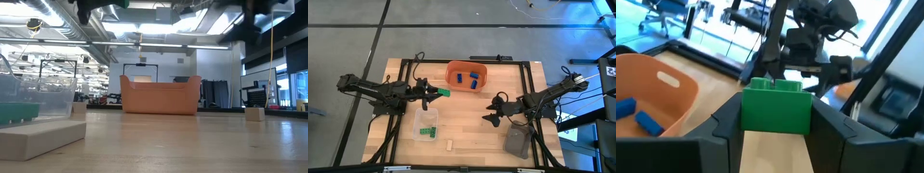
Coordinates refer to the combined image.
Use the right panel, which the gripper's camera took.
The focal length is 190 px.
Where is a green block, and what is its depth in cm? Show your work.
Pixel: (776, 105)
Edge pixels: (742, 103), (810, 108)
Apparent span = √((810 - 742)² + (108 - 103)²) = 68 px
Real span ≈ 3.2 cm
Distance = focal length · real span / apparent span = 190 · 3.2 / 68 = 8.9 cm
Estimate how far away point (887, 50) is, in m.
0.607
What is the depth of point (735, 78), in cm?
74.7
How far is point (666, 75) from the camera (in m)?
0.444
